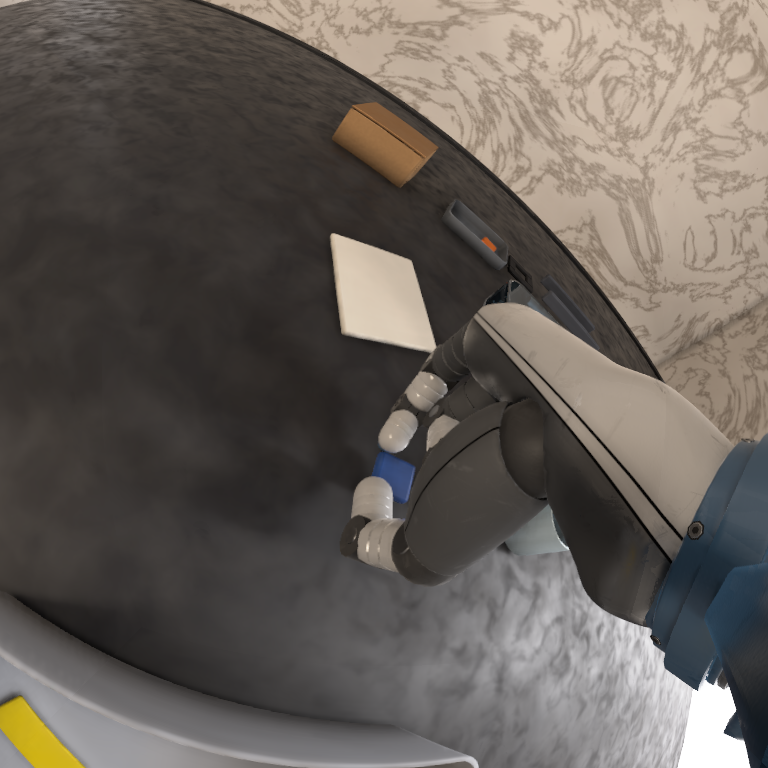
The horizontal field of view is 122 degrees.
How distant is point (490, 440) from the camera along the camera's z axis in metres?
0.101

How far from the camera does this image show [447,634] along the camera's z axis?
0.694 feet

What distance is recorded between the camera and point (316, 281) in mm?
293

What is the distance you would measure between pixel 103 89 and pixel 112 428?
44.6cm

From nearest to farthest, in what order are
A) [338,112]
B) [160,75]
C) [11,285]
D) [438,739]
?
[11,285], [438,739], [160,75], [338,112]

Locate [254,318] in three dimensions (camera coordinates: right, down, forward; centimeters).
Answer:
(-9.2, -4.7, 24.2)

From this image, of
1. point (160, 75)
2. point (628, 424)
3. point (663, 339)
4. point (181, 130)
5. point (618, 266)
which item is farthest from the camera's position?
point (663, 339)

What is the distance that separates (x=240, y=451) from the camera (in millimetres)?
197

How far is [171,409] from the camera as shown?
0.598 ft

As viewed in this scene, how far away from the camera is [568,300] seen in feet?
1.658

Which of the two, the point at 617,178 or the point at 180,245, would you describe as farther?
the point at 617,178

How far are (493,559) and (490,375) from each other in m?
0.205

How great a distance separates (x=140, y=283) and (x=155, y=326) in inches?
1.48

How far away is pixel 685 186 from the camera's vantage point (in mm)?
726

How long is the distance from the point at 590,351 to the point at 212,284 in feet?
0.785

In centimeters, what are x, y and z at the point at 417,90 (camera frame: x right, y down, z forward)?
(10.2, -89.4, 83.7)

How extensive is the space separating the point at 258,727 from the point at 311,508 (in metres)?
0.131

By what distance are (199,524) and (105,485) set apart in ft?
0.184

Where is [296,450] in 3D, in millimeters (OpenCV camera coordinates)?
(-55, 42, 218)

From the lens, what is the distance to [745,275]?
79.3 cm

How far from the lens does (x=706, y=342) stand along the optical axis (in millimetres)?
1016

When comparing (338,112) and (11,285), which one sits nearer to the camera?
(11,285)
